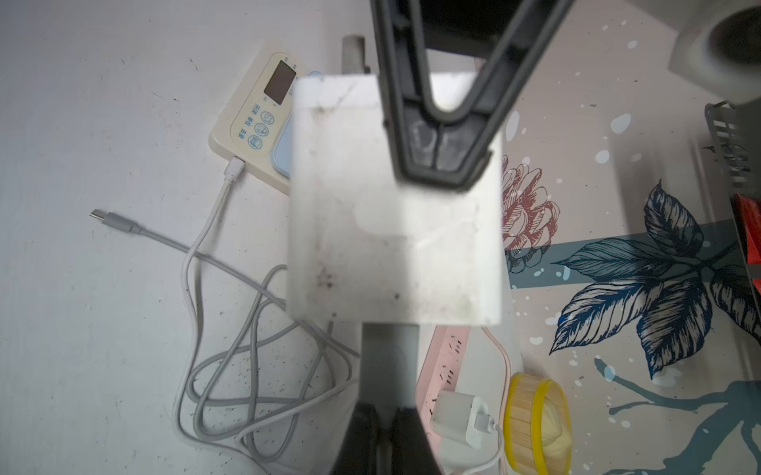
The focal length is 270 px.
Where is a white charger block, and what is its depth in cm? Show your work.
Pixel: (397, 254)
Edges: (291, 197), (500, 202)
Span in the image = √((500 − 291)² + (202 − 197)²) = 209 px
True span ≈ 5.1 cm
Depth = focal length × true span / span in the image = 270 × 5.1 / 209 = 6.6 cm
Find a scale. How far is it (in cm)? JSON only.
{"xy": [249, 134], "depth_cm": 24.8}
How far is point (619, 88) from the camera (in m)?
0.515
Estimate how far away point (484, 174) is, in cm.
6.2
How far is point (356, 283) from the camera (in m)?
0.064
